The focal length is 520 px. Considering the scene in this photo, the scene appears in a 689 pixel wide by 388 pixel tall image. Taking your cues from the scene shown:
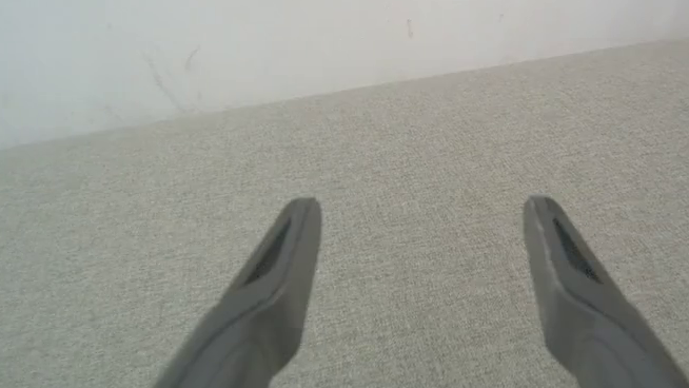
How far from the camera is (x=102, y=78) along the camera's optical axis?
55.0cm

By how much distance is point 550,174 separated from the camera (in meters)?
0.264

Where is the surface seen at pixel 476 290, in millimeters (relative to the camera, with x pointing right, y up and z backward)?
(54, -40, -215)

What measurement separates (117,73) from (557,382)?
0.510m

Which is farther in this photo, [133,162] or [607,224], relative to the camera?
[133,162]

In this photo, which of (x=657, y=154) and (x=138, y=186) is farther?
(x=138, y=186)

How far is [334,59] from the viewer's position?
0.561m

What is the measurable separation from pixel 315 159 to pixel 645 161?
0.622 feet

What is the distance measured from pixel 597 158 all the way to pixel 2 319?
0.296 metres

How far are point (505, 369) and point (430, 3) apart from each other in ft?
1.429

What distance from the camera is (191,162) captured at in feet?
1.128

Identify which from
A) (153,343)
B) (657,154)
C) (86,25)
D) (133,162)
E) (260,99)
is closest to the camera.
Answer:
(153,343)

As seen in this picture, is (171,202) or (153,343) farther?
(171,202)

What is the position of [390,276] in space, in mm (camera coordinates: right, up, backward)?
(20, -36, -229)

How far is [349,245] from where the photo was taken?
0.819ft

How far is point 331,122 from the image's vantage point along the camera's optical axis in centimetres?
35.8

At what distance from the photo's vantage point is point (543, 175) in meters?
0.265

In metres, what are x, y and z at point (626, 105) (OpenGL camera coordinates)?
(0.184, 0.057, -0.314)

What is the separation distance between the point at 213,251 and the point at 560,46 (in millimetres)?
490

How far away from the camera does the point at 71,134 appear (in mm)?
583

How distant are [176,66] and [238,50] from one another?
6.3cm

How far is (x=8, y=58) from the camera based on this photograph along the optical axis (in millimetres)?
527

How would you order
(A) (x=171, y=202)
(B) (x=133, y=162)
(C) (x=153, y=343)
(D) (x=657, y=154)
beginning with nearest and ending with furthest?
(C) (x=153, y=343) < (D) (x=657, y=154) < (A) (x=171, y=202) < (B) (x=133, y=162)
